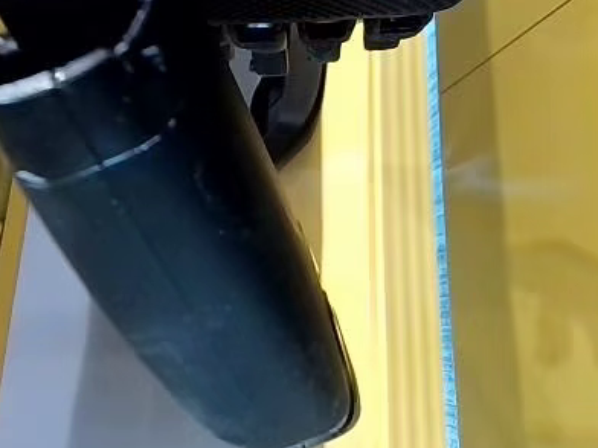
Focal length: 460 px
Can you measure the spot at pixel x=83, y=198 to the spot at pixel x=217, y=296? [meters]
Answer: 0.022m
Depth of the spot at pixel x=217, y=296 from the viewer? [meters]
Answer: 0.064m
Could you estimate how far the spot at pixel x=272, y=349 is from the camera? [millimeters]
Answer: 73mm
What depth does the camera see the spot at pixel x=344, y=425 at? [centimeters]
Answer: 9.5cm
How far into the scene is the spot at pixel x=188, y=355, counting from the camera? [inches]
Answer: 2.7in
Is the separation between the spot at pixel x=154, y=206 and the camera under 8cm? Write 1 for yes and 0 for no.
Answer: 1
